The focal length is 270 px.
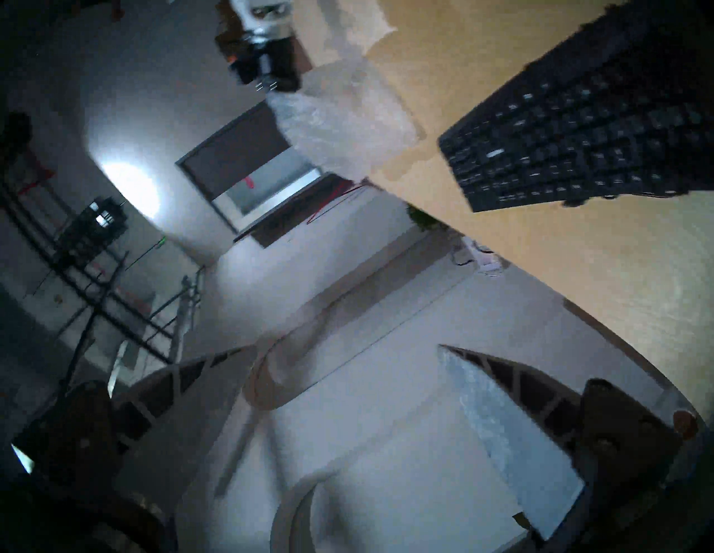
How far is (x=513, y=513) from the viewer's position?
1.014 meters

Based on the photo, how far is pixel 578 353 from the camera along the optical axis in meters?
1.330

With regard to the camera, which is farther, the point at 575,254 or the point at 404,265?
the point at 404,265

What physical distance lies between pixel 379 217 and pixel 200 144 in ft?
9.260

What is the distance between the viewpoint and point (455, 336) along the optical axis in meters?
1.602

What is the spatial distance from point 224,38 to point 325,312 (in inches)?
119.65

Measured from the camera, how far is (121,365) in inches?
156.50

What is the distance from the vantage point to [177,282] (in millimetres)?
6316

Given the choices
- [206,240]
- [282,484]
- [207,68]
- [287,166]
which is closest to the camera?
[282,484]

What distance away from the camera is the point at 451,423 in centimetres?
144.2

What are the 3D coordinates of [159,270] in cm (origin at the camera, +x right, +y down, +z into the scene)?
(-456.9, -10.7, 601.4)

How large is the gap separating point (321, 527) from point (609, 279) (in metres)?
1.847

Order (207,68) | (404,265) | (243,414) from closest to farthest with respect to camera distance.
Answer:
(243,414), (404,265), (207,68)

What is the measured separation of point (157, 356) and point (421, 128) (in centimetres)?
280.8

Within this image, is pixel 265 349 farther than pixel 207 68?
No

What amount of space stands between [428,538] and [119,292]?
21.556ft

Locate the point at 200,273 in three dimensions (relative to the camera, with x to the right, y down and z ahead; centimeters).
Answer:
(-253.4, -1.5, 440.2)

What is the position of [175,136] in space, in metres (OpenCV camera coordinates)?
(-2.457, -1.927, 3.419)

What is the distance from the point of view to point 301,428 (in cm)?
162.8

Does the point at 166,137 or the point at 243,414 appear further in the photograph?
the point at 166,137

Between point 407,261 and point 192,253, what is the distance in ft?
12.017

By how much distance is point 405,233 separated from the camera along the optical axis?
2.457m

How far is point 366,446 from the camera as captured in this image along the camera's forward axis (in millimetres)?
1463
